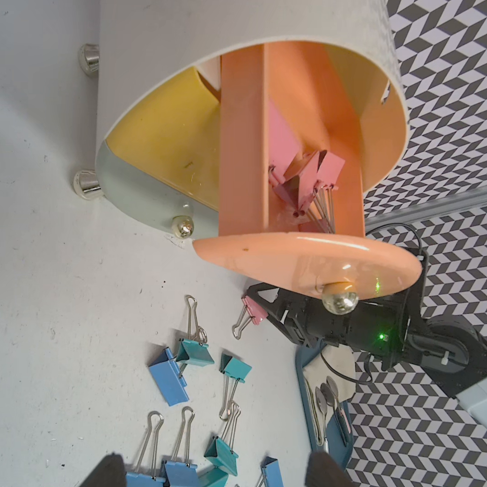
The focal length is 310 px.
teleop check: sideways distance from claw to the blue clip seen at x=164, y=370?
1. left 37 mm 2. right 37 mm
Answer:
1
Forward distance along the gripper's axis, fingertips to the blue clip seen at x=164, y=370?
1. 498 mm 2. 192 mm 3. 309 mm 4. 802 mm
Answer:
2
